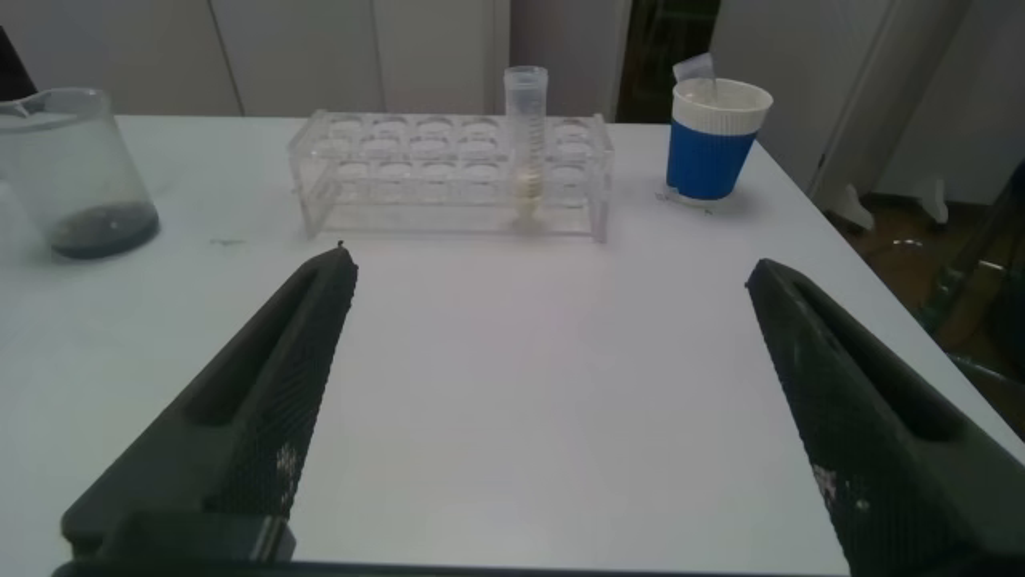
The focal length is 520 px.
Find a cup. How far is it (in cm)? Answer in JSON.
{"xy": [721, 106], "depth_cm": 43.5}
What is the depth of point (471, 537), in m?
0.233
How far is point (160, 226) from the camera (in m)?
0.425
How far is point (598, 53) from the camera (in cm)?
115.9
